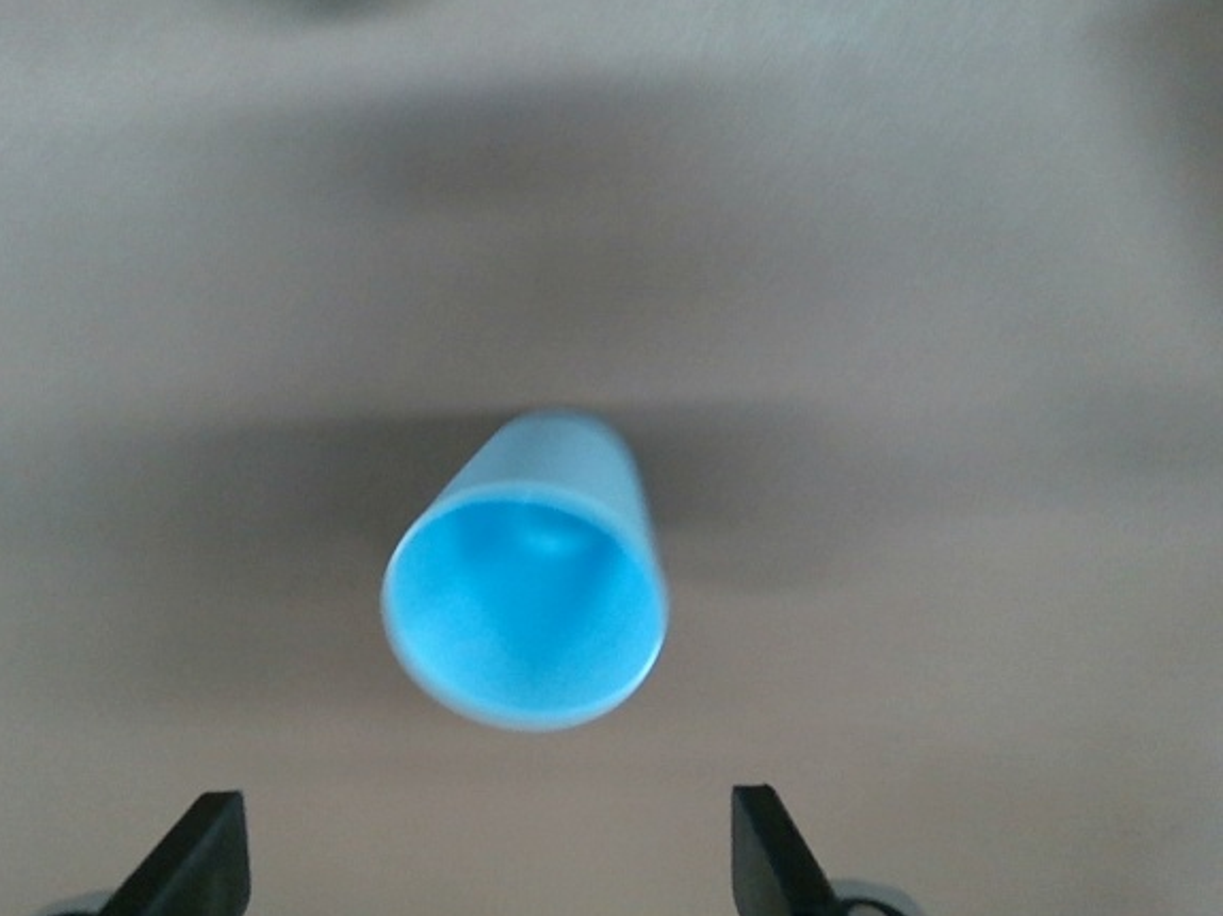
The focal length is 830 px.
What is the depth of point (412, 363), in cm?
28.5
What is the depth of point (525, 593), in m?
0.287
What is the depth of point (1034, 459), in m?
0.272
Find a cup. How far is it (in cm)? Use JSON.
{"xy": [525, 606], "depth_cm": 28.1}
